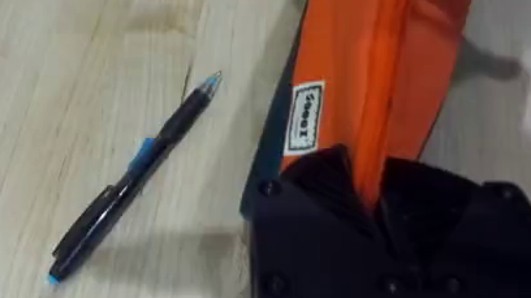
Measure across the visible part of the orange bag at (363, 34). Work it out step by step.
Actual size ≈ 7.6 cm
Edge pixels: (303, 17), (455, 61)
Size in pixels = √((455 − 303)² + (61 − 17)²) = 158 px
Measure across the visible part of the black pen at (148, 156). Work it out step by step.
Actual size ≈ 14.6 cm
Edge pixels: (48, 280), (218, 72)
Size in pixels = √((218 − 48)² + (280 − 72)²) = 269 px
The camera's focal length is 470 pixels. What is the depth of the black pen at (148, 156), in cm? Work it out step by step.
Depth = focal length × actual size ÷ size in pixels = 470 × 14.6 ÷ 269 = 25.5 cm
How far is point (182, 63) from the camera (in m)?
0.293
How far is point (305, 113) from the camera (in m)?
0.215
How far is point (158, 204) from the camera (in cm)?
26.3
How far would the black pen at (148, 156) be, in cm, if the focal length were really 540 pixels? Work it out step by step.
Depth = focal length × actual size ÷ size in pixels = 540 × 14.6 ÷ 269 = 29.3 cm
